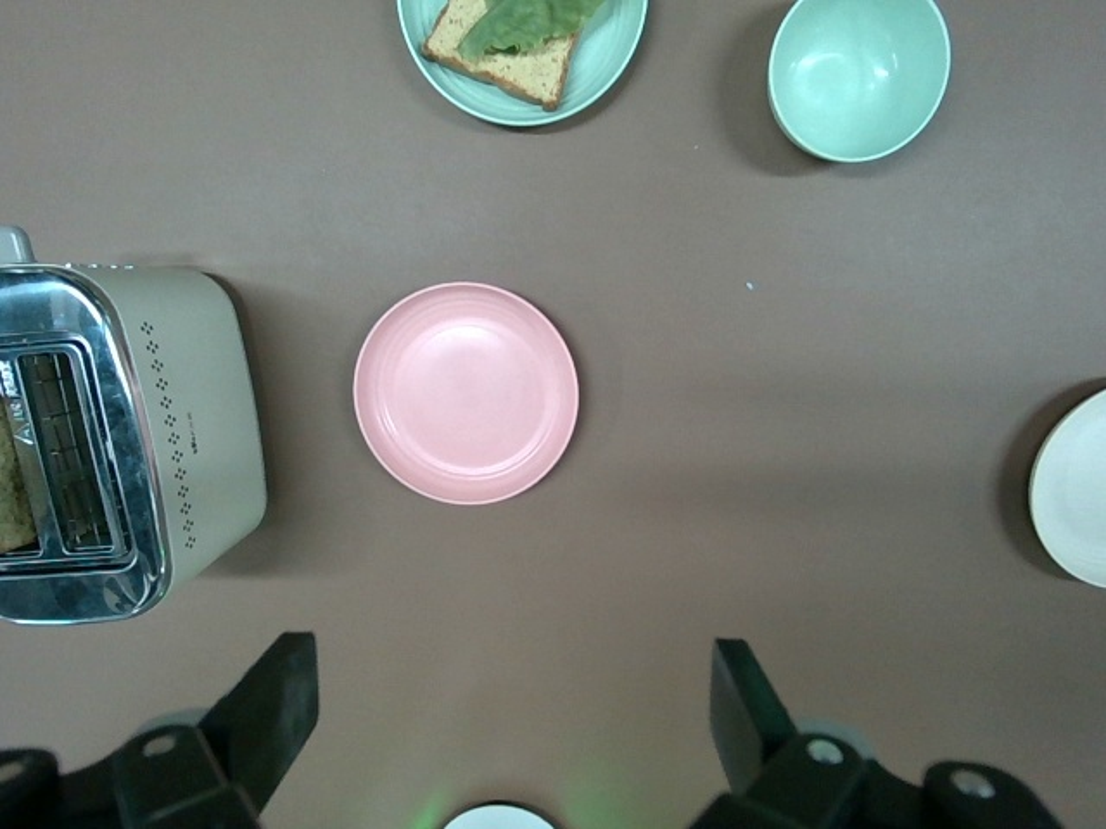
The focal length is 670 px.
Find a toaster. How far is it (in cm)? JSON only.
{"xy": [125, 372], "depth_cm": 43.9}
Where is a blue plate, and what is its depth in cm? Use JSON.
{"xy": [605, 50], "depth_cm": 53.9}
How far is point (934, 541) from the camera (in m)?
0.625
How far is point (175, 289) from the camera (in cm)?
51.4
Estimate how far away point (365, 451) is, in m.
0.626
